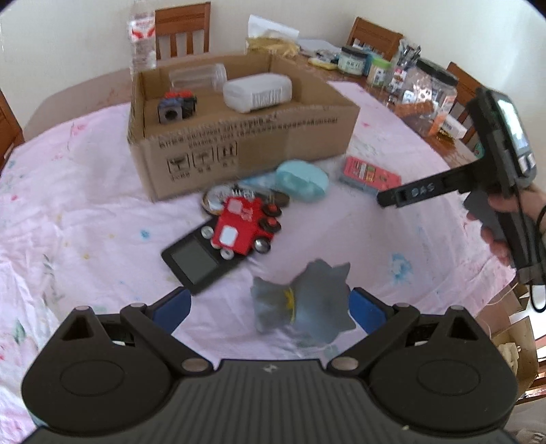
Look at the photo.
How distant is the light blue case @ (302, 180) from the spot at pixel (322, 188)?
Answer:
2.2 cm
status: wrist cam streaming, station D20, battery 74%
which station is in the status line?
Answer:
The station is D20.
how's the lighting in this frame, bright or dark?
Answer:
Bright and fairly even.
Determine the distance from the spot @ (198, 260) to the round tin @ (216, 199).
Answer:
6.5 cm
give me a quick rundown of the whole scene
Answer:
A table with a small dark print on a pale surface holds an open container with cylindrical items inside, plus several small loose objects in front of it. Black gripper parts show along the bottom edge, and another black gripper-like device reaches in from the right. Some jars sit near the far right corner.
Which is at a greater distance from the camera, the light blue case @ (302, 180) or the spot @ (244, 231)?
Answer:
the light blue case
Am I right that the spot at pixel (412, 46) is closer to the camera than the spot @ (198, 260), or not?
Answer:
no
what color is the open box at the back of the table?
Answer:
The open box is brown.
